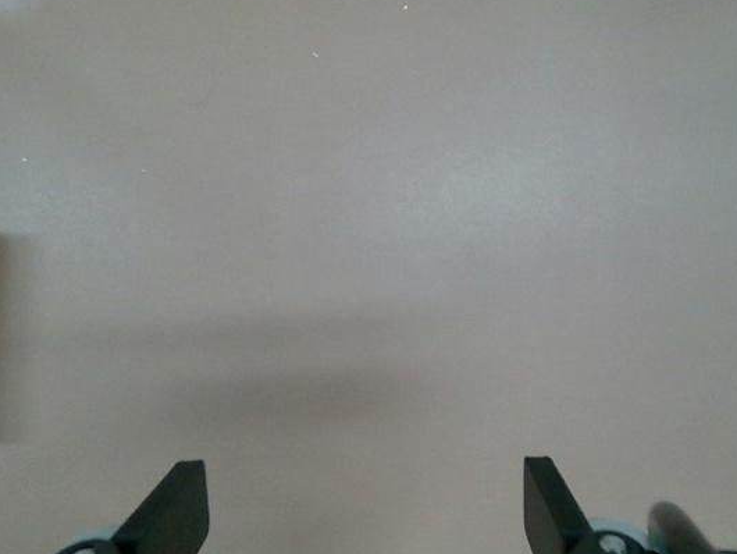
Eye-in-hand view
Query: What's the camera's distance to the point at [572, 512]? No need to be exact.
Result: roughly 5 in
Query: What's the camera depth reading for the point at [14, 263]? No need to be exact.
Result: roughly 26 in
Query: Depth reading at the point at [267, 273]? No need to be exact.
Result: roughly 25 in
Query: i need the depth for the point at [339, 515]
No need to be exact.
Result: roughly 26 in
